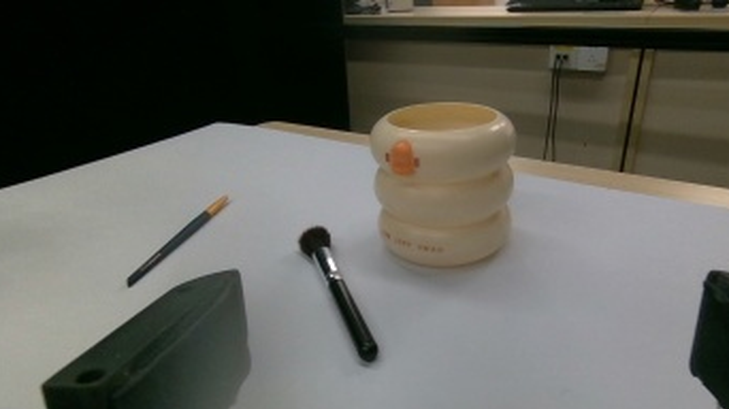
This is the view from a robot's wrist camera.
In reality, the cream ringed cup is 9.5 cm wide.
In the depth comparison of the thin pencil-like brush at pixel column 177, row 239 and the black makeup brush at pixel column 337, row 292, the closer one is the black makeup brush.
